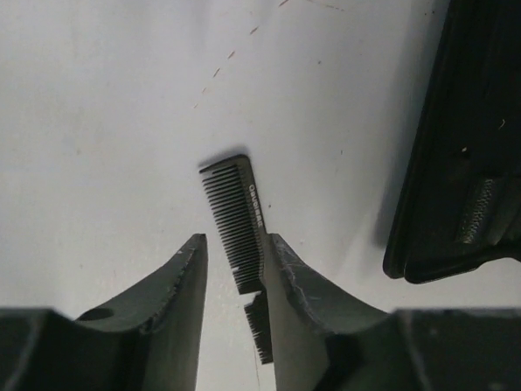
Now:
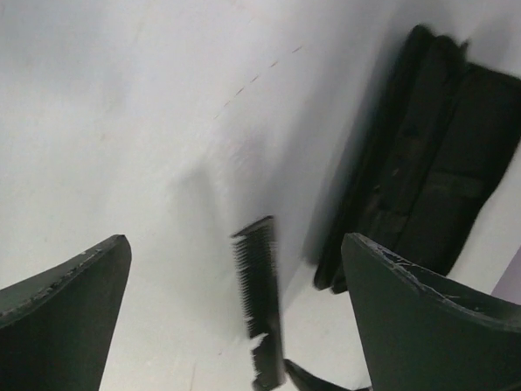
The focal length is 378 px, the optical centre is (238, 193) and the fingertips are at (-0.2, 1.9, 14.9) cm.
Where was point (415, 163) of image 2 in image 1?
out of view
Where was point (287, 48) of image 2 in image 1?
[269, 5]
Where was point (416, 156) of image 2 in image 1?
out of view
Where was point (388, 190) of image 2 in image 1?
[489, 150]
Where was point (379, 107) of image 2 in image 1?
[437, 48]
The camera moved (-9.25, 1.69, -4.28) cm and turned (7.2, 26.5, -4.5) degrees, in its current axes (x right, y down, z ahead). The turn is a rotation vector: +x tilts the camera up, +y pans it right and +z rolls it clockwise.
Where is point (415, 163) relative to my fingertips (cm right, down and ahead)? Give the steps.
In image 1: out of view, so can't triangulate
Estimated depth ≈ 34.4 cm
Right of the camera = (x − centre x) × depth ÷ focal length = (415 − 238) × 34.4 ÷ 378 = 16.1 cm
Down from the camera = (y − centre y) × depth ÷ focal length = (163 − 193) × 34.4 ÷ 378 = -2.7 cm
Offset = (right, down, depth) − fingertips = (16.1, -2.7, 34.4) − (-0.2, 1.9, 14.9) = (16.3, -4.6, 19.5) cm
Would closing now pinch that exact spot? no
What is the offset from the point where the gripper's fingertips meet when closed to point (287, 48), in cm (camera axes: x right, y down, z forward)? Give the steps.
In image 1: (269, 5)
Lens distortion: small
Without the rotation = (269, 5) rotated by (-7.2, -26.5, 4.5) degrees = (104, 48)
Parallax in x = 104 − 287 = -183 px
Pixels from centre = 104 − 238 = -134 px
Depth = (focal length × move right − pixels from centre × move ahead) ÷ parallax = (378 × (-9.25) − (-134) × (-4.28)) ÷ (-183) = (-3496.5 − 573.52) ÷ (-183) = -4070.02 ÷ (-183) = 22.2 cm
Right of the camera = (x − centre x) × depth ÷ focal length = (287 − 238) × 22.2 ÷ 378 = 2.9 cm
Down from the camera = (y − centre y) × depth ÷ focal length = (48 − 193) × 22.2 ÷ 378 = -8.5 cm
Offset = (right, down, depth) − fingertips = (2.9, -8.5, 22.2) − (-0.2, 1.9, 14.9) = (3.1, -10.4, 7.3) cm
Would closing now pinch that exact spot? no
